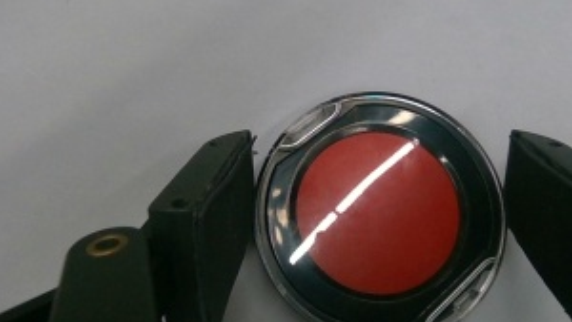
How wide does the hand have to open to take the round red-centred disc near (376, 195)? approx. 3.4cm
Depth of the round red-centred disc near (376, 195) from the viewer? approx. 8.9cm
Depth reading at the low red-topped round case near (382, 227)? approx. 8.6cm
